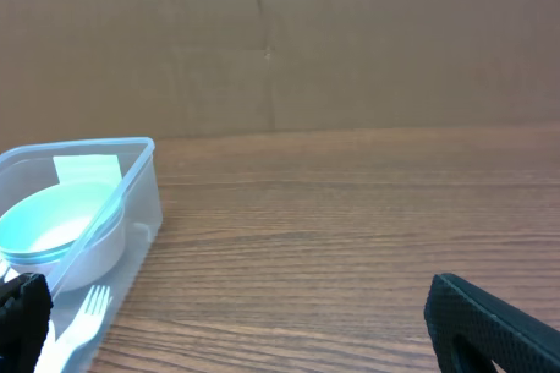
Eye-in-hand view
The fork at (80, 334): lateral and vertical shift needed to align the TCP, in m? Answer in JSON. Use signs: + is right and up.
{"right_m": -0.121, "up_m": -0.190}
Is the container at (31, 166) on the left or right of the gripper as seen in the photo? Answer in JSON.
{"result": "left"}
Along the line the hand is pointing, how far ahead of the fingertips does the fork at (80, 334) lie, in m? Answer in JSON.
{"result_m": 0.151}
